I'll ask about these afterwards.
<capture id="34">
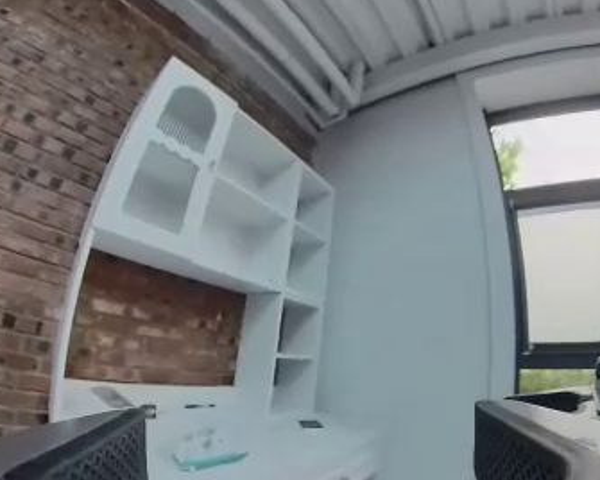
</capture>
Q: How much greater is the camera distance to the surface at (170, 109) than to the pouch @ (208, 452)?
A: 38.2cm.
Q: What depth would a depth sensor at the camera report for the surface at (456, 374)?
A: 91.4cm.
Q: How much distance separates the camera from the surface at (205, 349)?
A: 110.1cm.
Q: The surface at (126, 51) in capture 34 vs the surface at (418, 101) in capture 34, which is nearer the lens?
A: The surface at (126, 51) in capture 34.
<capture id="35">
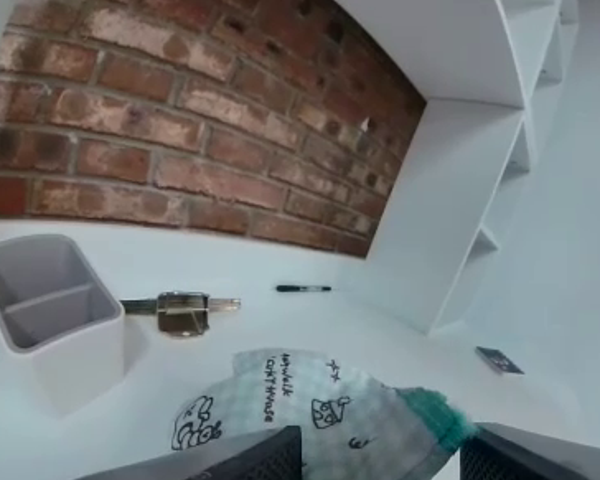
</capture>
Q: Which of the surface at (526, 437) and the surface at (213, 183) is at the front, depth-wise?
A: The surface at (526, 437).
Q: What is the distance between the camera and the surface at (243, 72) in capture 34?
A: 155.3cm.
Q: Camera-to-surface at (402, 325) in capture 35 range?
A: 45.9cm.
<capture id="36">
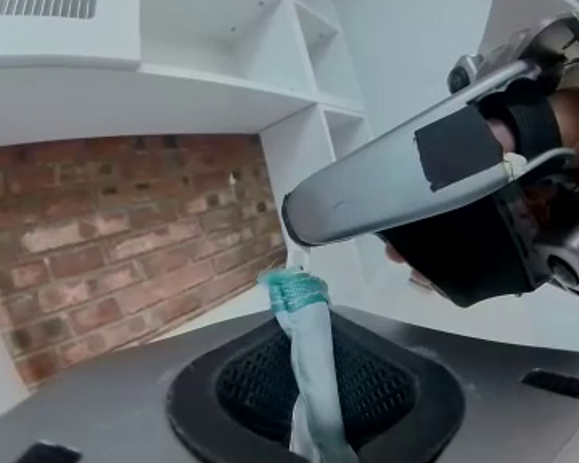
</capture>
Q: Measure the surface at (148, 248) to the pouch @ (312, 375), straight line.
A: 55.9cm.
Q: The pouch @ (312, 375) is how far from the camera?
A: 9.0cm.
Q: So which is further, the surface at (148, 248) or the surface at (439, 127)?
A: The surface at (148, 248).
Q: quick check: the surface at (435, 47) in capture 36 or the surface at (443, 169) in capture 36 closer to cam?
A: The surface at (443, 169) in capture 36.
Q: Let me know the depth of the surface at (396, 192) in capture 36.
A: 6.9cm.
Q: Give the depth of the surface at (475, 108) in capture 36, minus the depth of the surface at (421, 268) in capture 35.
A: -42.0cm.
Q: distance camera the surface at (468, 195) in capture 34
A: 118.6cm.
